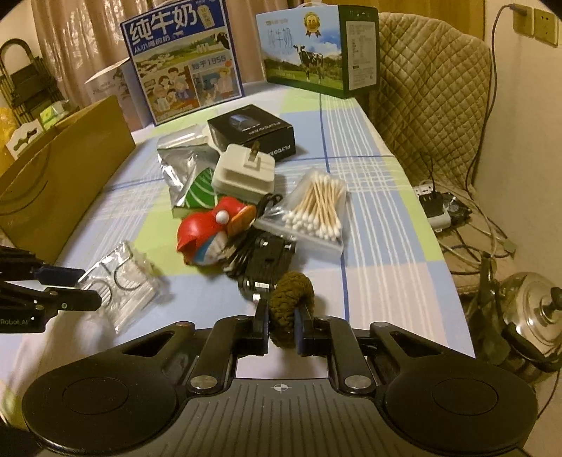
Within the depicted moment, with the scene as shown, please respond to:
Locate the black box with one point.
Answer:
(251, 135)

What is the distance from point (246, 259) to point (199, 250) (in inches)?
1.52

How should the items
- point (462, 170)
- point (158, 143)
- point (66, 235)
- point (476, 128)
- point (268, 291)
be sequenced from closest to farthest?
point (268, 291), point (66, 235), point (158, 143), point (476, 128), point (462, 170)

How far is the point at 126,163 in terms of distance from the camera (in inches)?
16.59

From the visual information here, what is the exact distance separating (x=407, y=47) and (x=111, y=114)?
2.296 ft

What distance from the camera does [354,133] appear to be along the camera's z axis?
36.2 centimetres

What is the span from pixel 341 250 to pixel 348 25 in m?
0.437

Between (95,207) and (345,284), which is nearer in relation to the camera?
(345,284)

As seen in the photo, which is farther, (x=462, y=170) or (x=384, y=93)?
(x=462, y=170)

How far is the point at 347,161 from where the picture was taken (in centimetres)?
31.3

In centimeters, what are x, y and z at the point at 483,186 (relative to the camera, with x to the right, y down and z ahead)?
(65.8, -18.1, 65.3)

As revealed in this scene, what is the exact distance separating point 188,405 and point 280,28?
2.158 ft

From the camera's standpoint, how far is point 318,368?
0.515 ft

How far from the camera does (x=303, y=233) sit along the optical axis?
8.53 inches

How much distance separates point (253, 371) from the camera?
0.162 meters

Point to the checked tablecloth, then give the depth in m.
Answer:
(386, 246), 0.216 m

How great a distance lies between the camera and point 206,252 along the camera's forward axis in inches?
7.99

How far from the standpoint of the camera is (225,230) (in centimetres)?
21.0

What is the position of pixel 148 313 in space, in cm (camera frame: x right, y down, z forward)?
(-11.5, 6.2, 20.3)
